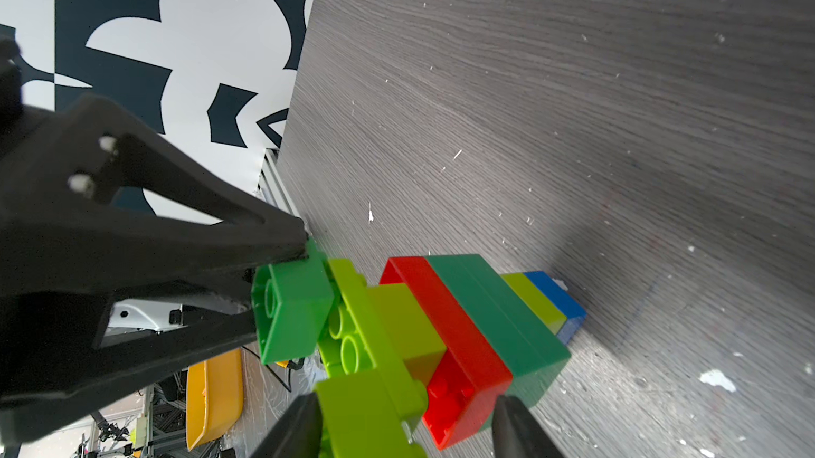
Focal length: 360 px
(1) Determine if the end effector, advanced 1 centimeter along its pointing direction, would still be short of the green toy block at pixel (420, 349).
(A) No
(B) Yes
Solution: B
